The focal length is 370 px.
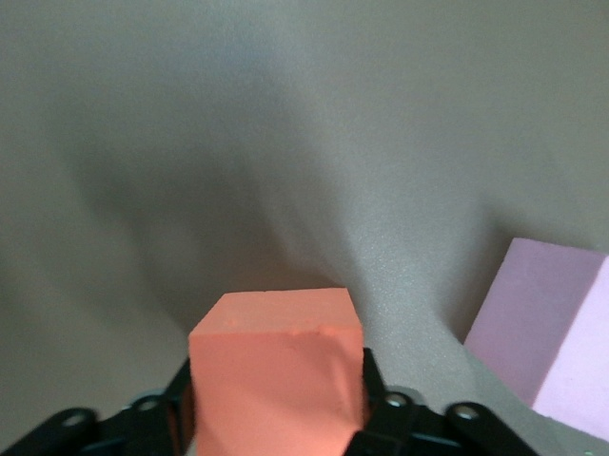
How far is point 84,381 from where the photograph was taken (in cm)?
18.5

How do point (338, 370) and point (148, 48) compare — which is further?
point (148, 48)

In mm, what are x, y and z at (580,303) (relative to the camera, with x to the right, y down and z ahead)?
(98, 26, 130)

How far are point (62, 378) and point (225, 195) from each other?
12.5 centimetres

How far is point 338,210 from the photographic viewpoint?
182mm

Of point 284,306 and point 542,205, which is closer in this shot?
point 284,306

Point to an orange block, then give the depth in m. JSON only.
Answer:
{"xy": [276, 380], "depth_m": 0.121}

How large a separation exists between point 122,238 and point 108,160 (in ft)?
0.129

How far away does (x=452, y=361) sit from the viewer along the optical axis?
187 millimetres

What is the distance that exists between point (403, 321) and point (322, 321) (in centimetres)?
7.2

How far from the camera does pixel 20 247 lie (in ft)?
0.594

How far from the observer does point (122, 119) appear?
0.585ft

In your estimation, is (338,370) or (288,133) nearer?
(338,370)

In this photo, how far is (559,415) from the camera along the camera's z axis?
13.0cm

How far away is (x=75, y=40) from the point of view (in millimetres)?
176

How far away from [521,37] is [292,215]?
142 millimetres

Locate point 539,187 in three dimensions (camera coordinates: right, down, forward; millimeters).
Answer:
(116, -21, 182)

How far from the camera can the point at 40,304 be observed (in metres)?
0.183
